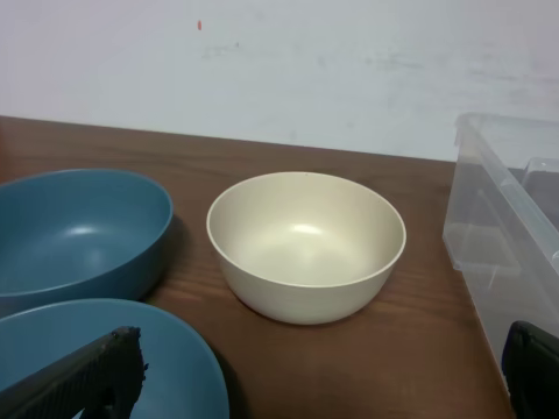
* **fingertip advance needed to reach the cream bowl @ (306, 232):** 26.9 cm
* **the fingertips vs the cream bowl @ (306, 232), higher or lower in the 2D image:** lower
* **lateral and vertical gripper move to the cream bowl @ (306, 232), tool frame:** left by 0.9 cm, then down by 12.0 cm
